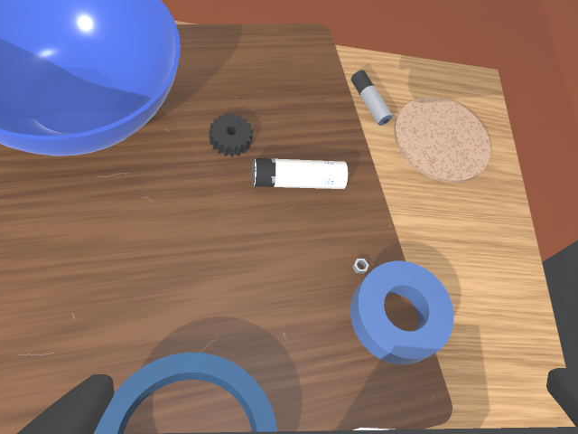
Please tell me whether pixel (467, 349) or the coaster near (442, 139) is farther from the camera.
The coaster near (442, 139).

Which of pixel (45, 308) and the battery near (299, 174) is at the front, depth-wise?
Pixel (45, 308).

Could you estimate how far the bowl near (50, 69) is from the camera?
39.8 centimetres.

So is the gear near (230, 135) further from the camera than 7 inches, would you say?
Yes.

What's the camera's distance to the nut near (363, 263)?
37.2 centimetres.

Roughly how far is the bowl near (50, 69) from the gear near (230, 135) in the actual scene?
14.7 centimetres.

